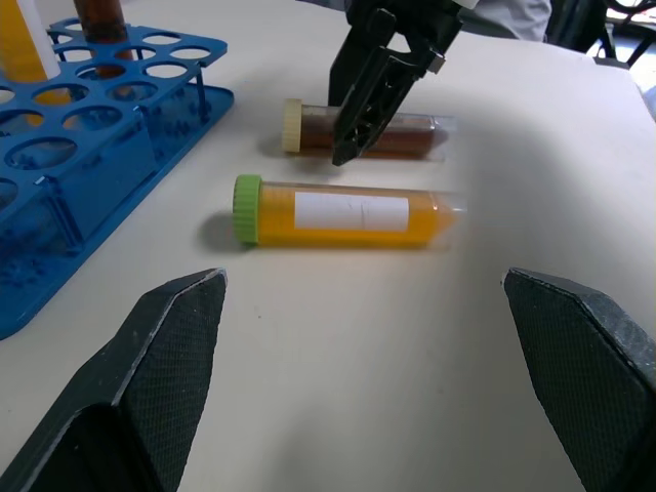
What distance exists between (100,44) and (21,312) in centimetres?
20.0

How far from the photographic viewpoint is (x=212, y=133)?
0.951ft

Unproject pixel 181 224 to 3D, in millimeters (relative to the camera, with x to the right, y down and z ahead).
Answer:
(-78, -12, 216)

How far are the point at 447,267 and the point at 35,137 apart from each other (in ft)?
0.674

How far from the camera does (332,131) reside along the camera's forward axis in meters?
0.262

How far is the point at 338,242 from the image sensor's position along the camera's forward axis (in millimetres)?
213

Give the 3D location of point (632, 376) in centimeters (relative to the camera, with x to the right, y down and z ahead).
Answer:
(4.5, 1.9, 5.9)

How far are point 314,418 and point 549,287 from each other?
95 mm

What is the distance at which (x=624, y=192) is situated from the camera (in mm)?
267

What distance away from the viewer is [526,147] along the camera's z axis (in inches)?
11.99

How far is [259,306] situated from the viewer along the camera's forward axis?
0.179m

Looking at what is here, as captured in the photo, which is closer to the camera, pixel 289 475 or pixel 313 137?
pixel 289 475

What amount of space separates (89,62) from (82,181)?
0.398 ft

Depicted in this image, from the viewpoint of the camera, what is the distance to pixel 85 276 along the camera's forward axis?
0.186 m

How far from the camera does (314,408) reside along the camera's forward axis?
0.145m

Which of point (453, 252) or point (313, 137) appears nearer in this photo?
point (453, 252)

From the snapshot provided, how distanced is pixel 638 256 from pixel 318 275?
17.5 cm

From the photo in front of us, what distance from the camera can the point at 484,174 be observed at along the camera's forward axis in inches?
10.63

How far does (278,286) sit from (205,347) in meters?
0.103

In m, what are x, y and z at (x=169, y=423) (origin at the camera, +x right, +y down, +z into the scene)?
(-0.026, 0.030, 0.067)

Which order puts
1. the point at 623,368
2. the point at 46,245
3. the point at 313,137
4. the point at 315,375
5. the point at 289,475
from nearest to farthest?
the point at 623,368
the point at 289,475
the point at 315,375
the point at 46,245
the point at 313,137

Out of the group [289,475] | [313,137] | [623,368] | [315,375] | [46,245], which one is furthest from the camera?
[313,137]

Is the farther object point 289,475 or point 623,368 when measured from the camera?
point 289,475
